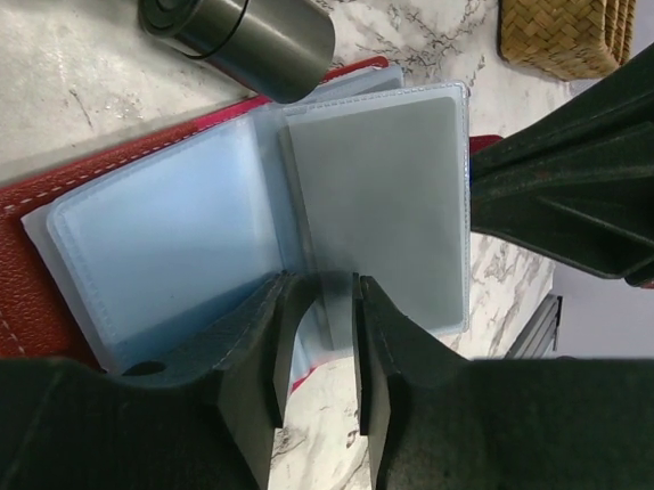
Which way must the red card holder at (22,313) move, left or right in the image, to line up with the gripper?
Right
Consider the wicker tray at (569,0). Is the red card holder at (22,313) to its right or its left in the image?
Left
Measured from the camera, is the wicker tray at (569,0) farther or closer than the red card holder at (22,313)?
Farther
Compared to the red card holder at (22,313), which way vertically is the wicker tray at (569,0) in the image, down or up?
Up
